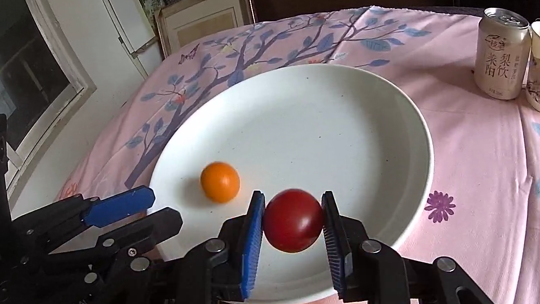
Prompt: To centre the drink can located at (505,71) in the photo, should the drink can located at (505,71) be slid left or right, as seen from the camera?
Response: Left.

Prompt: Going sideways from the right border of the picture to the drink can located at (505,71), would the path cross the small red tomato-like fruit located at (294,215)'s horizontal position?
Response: No.

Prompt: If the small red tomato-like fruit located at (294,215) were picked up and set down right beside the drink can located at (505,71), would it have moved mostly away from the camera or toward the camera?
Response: Away from the camera.

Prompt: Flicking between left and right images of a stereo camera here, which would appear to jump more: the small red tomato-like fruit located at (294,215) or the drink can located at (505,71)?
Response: The small red tomato-like fruit.

